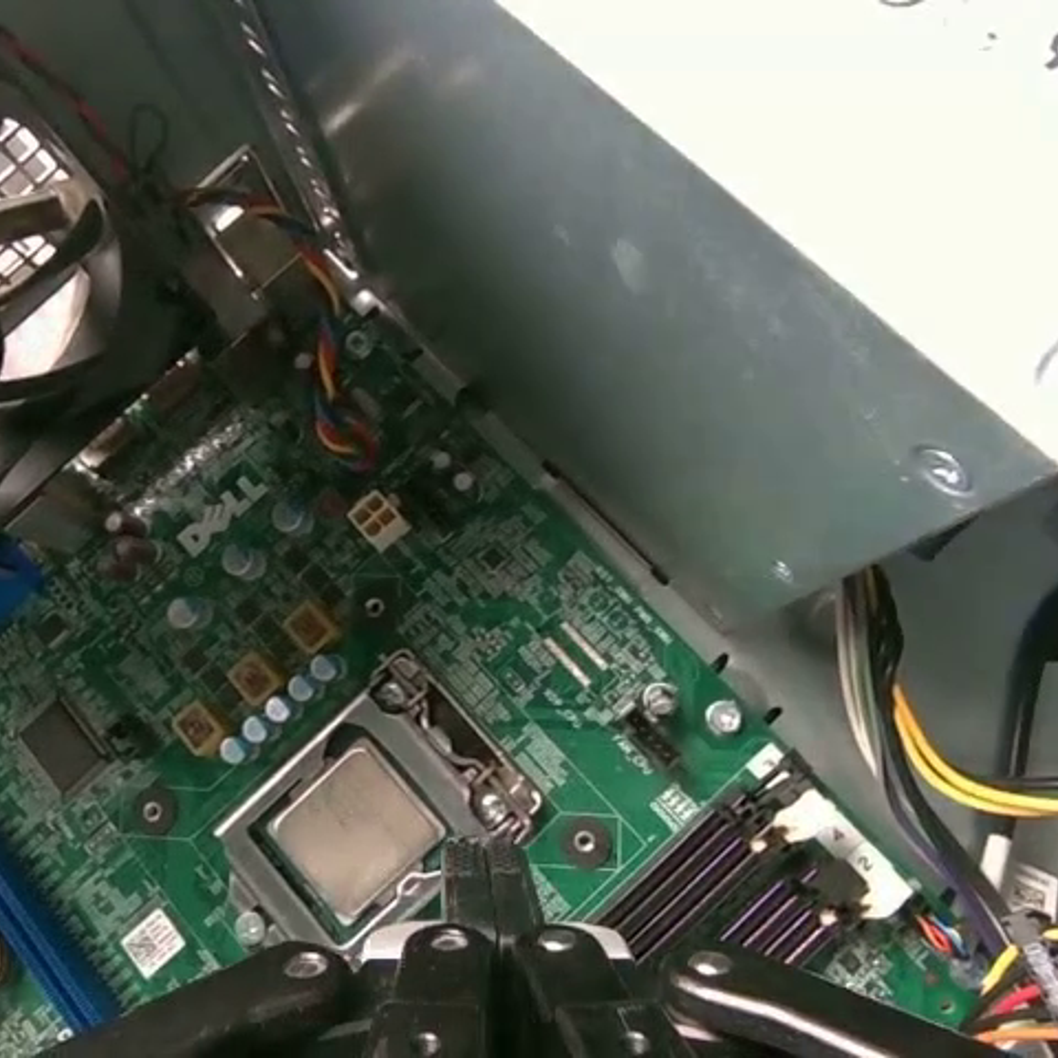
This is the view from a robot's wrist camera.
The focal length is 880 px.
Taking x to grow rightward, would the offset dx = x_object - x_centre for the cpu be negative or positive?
negative
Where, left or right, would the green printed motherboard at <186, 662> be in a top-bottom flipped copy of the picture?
left
